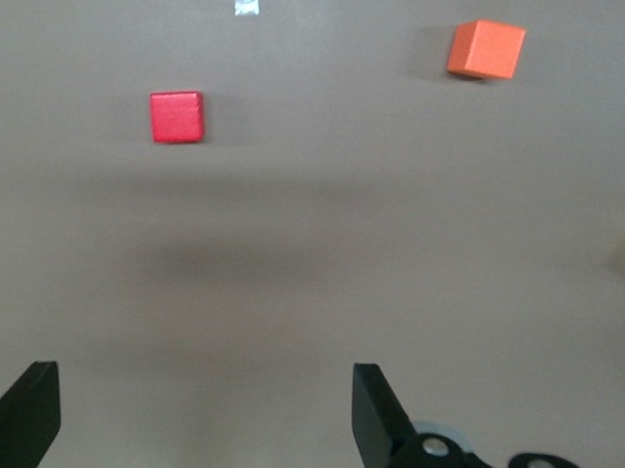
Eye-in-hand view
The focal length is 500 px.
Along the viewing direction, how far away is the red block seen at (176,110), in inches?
19.3
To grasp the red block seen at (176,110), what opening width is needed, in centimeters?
5.1
